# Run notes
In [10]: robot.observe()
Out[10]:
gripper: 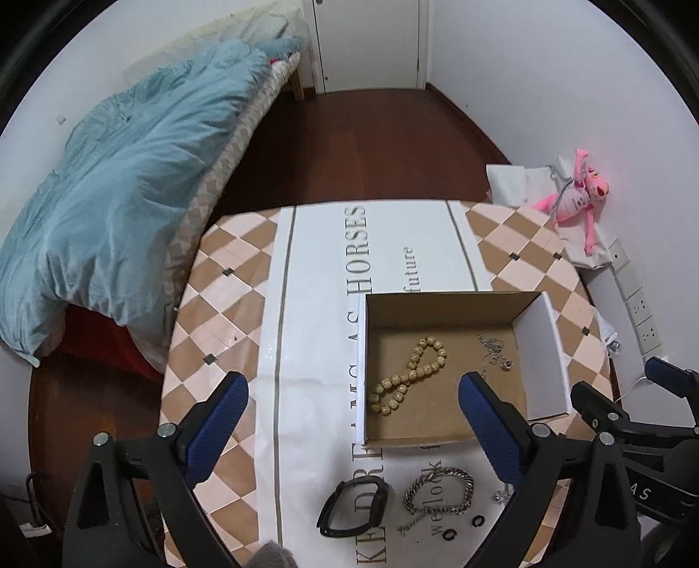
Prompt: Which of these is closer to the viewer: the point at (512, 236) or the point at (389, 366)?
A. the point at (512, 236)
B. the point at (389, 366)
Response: B

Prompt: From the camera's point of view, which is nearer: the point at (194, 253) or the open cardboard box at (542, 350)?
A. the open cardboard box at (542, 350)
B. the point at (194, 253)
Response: A

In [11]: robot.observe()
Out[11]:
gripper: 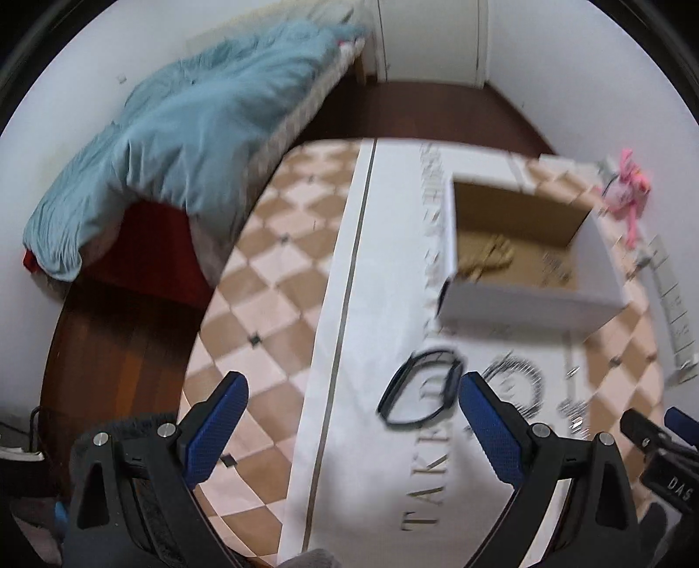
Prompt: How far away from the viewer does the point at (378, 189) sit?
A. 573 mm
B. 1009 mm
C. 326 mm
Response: C

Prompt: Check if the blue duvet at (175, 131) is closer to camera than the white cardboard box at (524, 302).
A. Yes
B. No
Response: B

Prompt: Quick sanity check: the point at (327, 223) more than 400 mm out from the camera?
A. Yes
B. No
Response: B

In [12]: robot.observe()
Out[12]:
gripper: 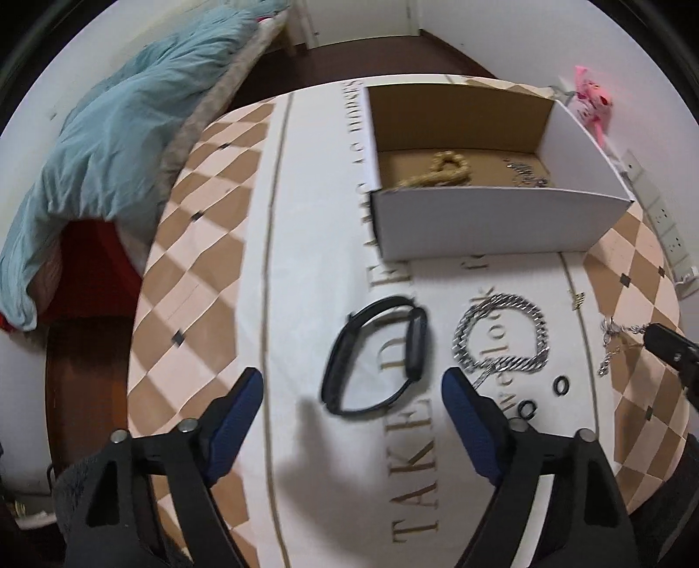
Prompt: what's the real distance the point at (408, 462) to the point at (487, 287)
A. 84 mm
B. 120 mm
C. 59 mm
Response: B

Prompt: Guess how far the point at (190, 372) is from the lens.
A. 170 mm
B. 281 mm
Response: A

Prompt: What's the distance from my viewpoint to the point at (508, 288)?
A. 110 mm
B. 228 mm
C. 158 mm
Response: C

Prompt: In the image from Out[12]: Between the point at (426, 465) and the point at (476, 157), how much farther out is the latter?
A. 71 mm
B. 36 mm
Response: A

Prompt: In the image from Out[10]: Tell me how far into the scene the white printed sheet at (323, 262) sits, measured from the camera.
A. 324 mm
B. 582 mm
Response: A

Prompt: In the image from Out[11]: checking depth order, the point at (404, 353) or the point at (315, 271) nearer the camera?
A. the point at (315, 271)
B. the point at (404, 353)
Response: B

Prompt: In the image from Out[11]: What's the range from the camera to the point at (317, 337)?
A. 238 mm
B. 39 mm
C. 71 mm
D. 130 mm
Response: A

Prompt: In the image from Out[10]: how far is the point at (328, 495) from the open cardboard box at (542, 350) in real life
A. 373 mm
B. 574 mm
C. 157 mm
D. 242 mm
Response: D

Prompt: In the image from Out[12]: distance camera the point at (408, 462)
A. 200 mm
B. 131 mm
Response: B

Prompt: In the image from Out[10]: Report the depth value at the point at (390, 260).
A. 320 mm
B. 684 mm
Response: A

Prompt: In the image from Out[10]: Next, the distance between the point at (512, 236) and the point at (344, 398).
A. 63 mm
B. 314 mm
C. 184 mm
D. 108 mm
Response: B

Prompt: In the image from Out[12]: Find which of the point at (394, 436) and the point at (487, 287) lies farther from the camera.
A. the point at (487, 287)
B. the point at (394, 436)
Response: A

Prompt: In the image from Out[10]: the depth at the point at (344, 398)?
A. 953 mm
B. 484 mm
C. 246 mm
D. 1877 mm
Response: C

